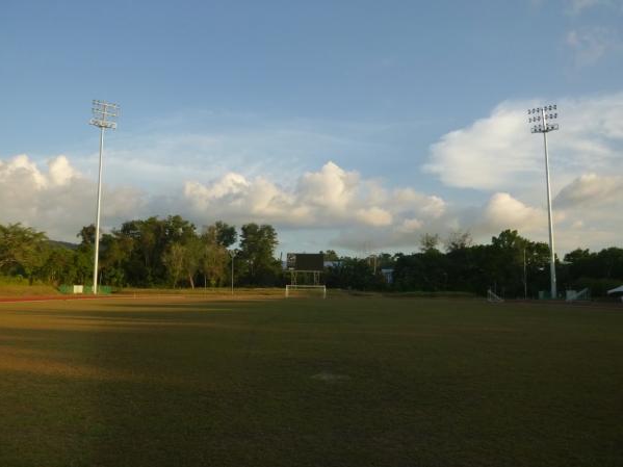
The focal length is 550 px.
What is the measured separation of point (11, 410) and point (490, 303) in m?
49.6

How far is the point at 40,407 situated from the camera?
6.86 meters

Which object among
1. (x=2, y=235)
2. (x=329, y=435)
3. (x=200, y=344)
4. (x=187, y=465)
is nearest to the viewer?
(x=187, y=465)

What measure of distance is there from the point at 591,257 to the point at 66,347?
233ft

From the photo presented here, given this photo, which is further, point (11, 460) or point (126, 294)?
point (126, 294)

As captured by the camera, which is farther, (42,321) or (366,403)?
(42,321)

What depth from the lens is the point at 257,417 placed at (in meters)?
6.45

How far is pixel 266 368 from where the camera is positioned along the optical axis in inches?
396

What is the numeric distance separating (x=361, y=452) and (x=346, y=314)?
23597 millimetres

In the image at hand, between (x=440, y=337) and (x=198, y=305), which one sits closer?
(x=440, y=337)

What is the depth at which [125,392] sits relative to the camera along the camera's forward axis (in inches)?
308

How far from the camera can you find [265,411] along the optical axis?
6776mm

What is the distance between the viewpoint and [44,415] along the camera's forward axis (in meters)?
6.43

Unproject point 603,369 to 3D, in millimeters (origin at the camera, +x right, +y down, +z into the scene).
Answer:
(5368, 2504, 10099)

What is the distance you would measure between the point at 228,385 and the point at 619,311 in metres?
34.6

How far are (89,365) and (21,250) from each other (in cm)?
5513

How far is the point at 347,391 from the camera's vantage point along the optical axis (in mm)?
8063

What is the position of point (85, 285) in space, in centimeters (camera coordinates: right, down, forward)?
(-2844, 656, 6922)

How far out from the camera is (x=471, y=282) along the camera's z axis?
77.8 meters

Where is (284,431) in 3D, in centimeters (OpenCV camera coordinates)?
(-29, 211, 587)

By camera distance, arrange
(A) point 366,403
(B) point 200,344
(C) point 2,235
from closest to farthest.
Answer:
(A) point 366,403
(B) point 200,344
(C) point 2,235

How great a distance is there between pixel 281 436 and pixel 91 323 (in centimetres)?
1666

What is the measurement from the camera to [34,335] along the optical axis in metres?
15.6
